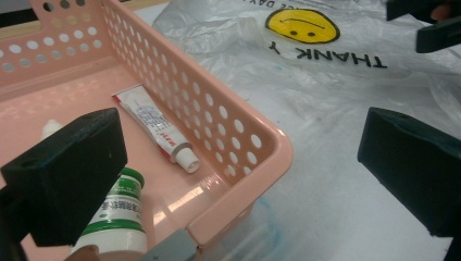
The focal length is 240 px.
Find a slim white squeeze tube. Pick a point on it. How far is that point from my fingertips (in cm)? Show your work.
Where the fingertips would meet: at (241, 120), depth ≈ 10.8 cm
Slim white squeeze tube: at (154, 127), depth ≈ 20.7 cm
Ahead = object depth − fingertip depth = 20.7 − 10.8 = 9.9 cm
Right of the fingertips ≈ -7.1 cm
Down from the fingertips ≈ 0.2 cm
Distance = √(ahead² + right² + down²) = √(9.9² + (-7.1)² + 0.2²) = 12.2 cm
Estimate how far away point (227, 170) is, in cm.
18.1
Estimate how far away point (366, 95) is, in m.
0.281
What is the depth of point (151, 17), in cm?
38.6
